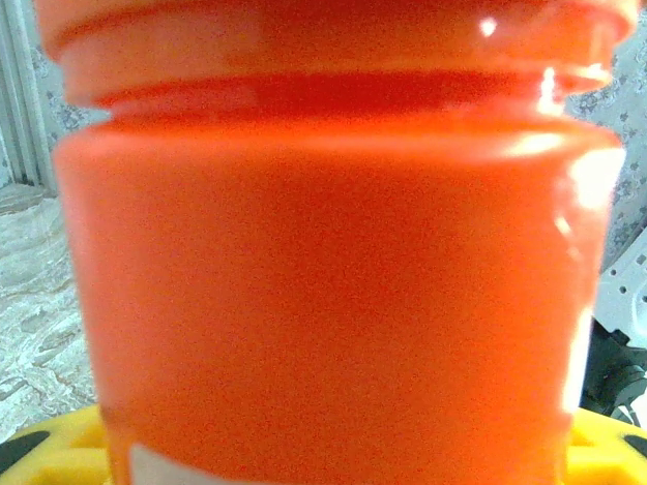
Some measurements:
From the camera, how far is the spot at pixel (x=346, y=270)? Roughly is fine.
roughly 2 inches
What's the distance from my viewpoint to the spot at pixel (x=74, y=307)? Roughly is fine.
roughly 18 inches
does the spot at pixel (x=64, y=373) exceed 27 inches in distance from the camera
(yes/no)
no
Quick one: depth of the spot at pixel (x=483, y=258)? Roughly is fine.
roughly 2 inches
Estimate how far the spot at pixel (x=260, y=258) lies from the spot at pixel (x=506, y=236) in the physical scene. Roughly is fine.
roughly 1 inch
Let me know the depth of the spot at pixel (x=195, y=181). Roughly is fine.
roughly 2 inches
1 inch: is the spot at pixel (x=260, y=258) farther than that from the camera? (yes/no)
yes
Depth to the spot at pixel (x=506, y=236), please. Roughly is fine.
roughly 2 inches
